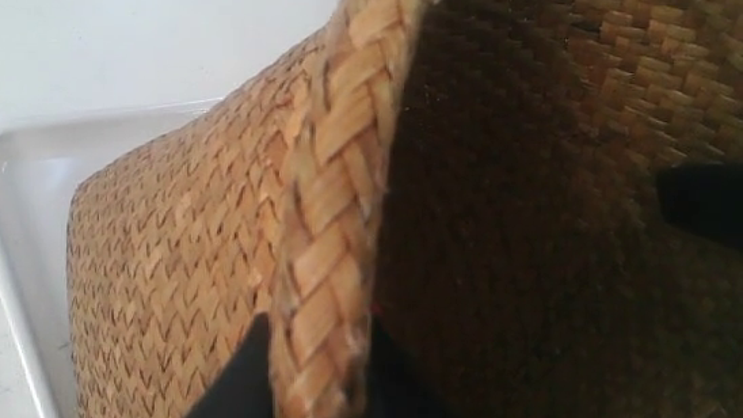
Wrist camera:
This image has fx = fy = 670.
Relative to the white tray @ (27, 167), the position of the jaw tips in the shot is lower.
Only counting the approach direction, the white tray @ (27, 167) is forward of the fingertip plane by 23 cm.
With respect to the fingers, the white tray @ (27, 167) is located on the left.
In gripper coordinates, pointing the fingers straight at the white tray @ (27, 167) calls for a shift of 15 cm left and 4 cm down.
